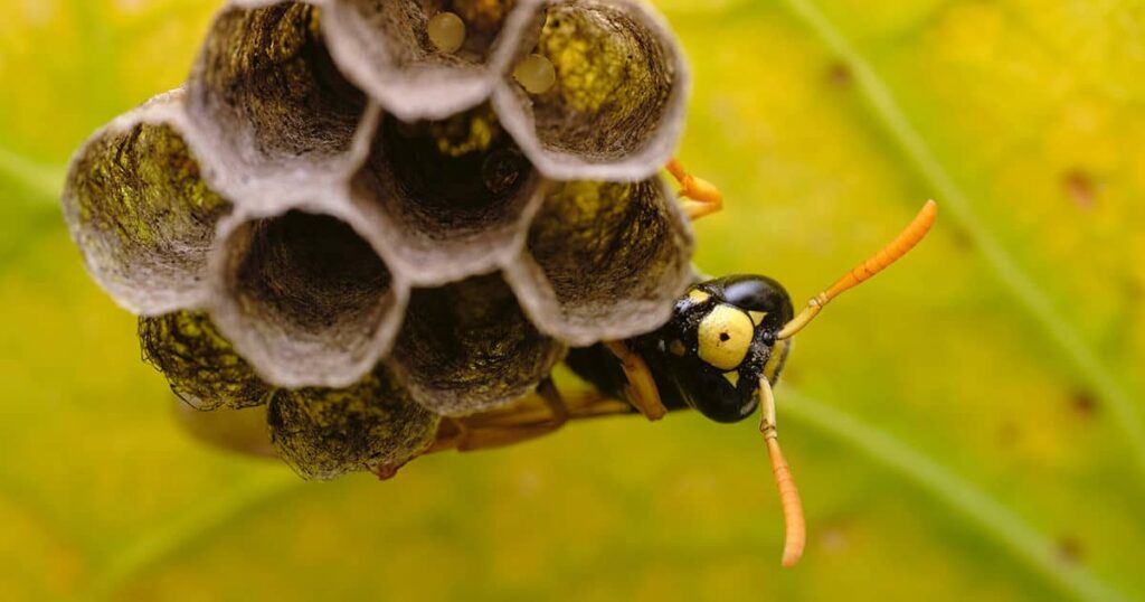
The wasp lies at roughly 4.6 cm from the camera.
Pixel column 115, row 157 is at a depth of 4.0 cm.
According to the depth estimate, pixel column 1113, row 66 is 5.5 cm from the camera.
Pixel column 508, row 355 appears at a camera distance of 4.2 cm.
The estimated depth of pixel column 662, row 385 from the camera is 4.8 cm.
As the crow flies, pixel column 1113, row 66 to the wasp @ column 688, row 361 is 1.8 cm.
